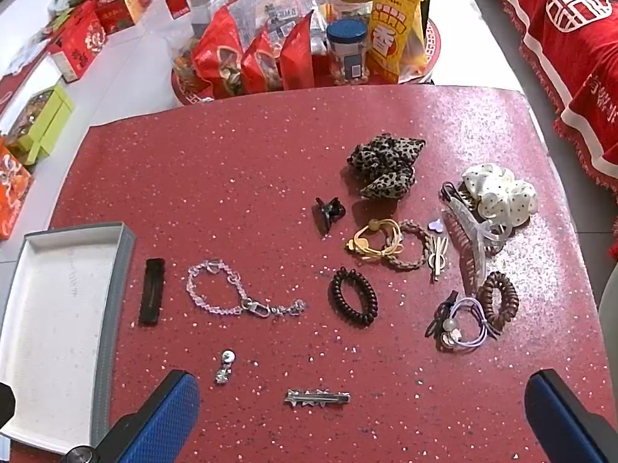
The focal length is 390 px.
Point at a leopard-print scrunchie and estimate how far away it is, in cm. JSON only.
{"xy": [385, 165], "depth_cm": 43.9}
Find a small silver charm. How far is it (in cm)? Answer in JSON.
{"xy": [225, 366], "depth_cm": 37.0}
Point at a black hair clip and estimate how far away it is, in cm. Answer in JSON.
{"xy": [152, 291], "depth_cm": 40.5}
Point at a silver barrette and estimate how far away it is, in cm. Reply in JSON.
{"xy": [318, 396], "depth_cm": 35.0}
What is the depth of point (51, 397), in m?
0.345
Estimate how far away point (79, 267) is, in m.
0.422
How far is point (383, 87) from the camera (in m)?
0.547
